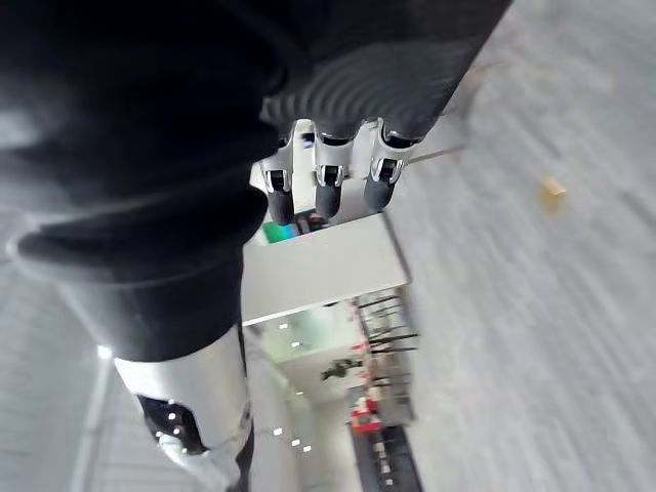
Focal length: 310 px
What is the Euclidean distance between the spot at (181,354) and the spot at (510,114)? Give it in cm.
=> ~152.8 cm
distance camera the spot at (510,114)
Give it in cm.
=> ~123.1 cm
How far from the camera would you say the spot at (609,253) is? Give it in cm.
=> ~93.6 cm
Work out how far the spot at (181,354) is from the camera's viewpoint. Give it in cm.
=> ~6.6 cm
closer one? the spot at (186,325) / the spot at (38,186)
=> The spot at (38,186)
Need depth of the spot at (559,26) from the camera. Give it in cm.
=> ~89.2 cm
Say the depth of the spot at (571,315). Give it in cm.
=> ~118.5 cm
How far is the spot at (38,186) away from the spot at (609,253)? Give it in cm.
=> ~128.6 cm
